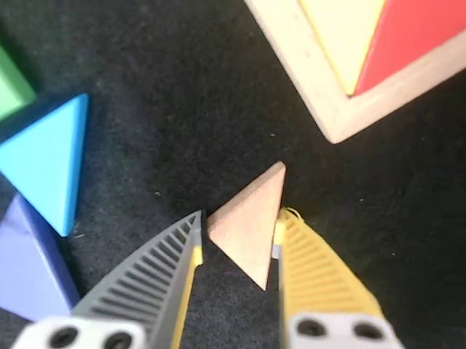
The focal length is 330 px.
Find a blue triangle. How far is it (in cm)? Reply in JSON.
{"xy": [47, 159], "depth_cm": 9.6}
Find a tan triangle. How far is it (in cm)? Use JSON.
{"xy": [247, 226], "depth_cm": 11.2}
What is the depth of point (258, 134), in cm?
10.2
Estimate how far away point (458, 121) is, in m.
0.099
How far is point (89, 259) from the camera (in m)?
0.121
